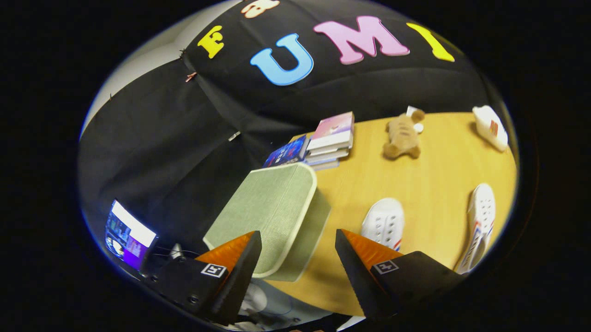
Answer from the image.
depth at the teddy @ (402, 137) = 15.0in.
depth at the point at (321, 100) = 28.4in.
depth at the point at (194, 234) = 29.1in.
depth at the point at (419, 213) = 10.0in.
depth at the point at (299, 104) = 31.1in.
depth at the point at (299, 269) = 11.2in.
